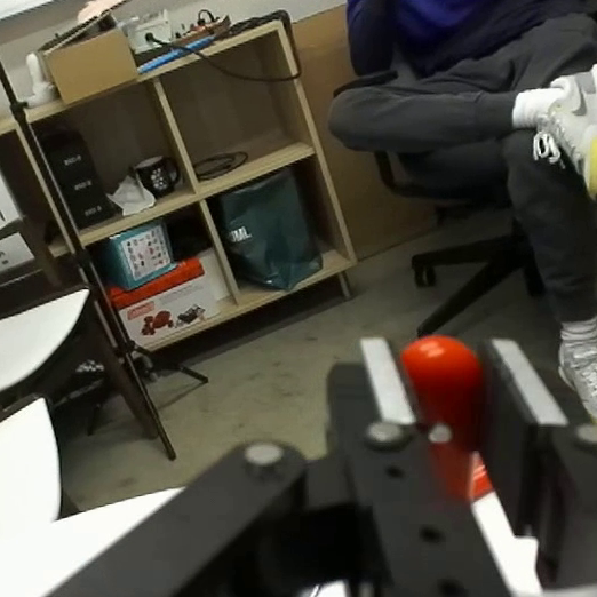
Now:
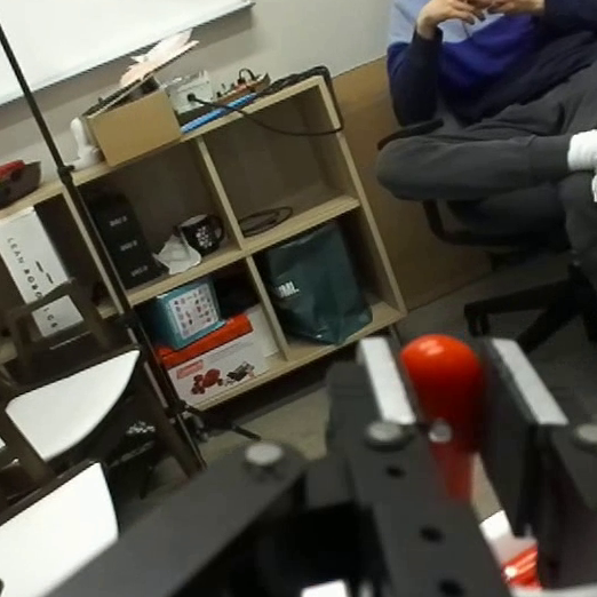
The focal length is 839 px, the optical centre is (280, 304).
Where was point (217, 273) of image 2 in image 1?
[171, 216]
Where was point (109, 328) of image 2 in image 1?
[60, 267]
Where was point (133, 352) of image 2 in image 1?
[83, 291]
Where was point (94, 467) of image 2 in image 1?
[38, 401]
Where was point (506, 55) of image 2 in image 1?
[463, 8]
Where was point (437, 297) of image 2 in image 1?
[386, 248]
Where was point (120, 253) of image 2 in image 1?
[73, 192]
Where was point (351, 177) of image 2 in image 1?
[307, 125]
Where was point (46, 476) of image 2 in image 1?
out of view
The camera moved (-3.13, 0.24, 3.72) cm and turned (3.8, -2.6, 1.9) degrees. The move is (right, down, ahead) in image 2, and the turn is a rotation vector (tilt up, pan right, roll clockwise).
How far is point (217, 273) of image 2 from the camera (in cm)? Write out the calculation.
Match in image 1: (171, 216)
Lens distortion: small
With the camera's turn undone = (171, 216) rotated by (-3.8, 2.6, -1.9) degrees = (208, 275)
Parallax in x = 208 - 217 = -9 px, too small to triangulate
Depth ≈ 223.9 cm
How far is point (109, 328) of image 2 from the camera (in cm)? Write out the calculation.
Match in image 1: (60, 267)
Lens distortion: small
With the camera's turn undone = (60, 267) rotated by (-3.8, 2.6, -1.9) degrees = (100, 329)
Parallax in x = 100 - 109 = -9 px, too small to triangulate
Depth ≈ 195.9 cm
